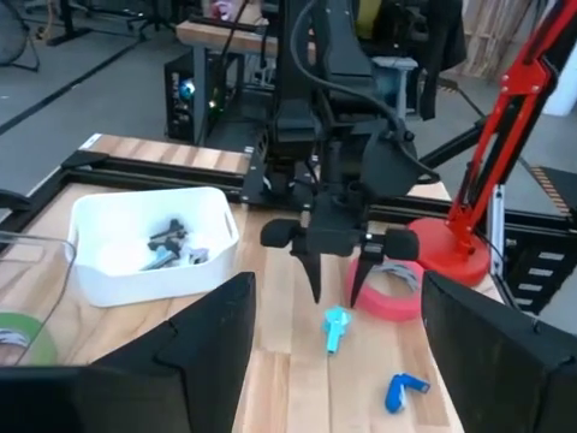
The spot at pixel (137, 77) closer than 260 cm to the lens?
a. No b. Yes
a
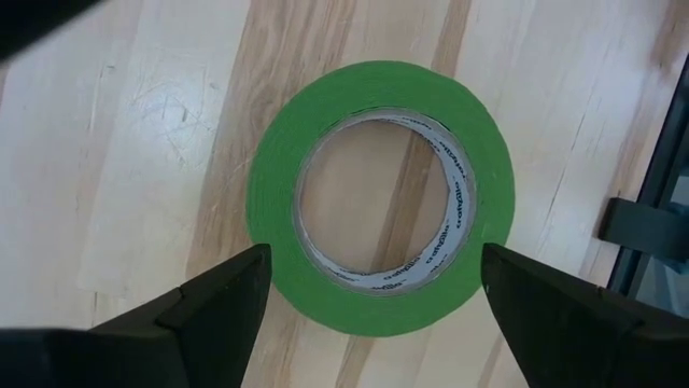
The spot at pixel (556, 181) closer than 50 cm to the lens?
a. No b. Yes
b
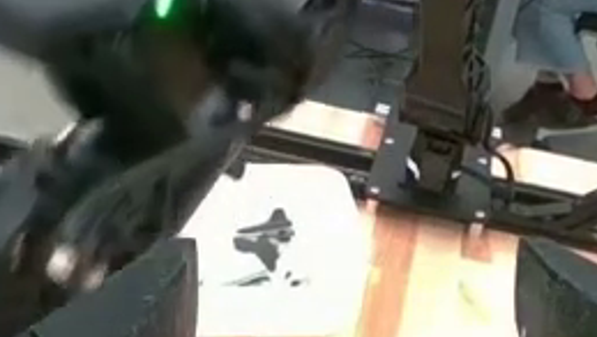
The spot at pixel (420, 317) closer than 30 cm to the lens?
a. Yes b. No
b
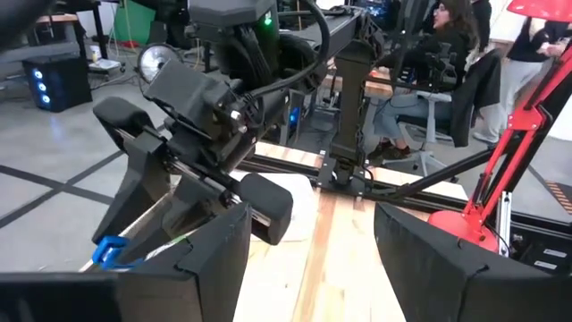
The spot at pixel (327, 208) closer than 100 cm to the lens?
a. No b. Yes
b
